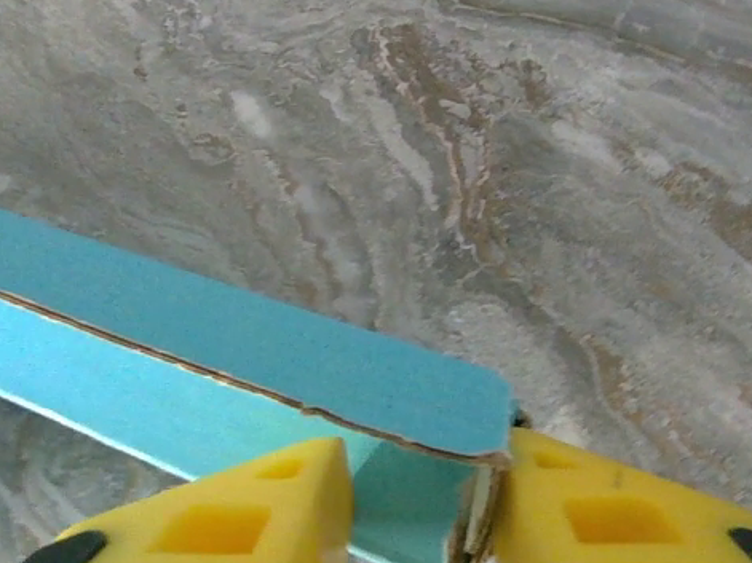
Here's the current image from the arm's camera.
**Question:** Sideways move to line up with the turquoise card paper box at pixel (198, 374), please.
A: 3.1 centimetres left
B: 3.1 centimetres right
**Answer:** A

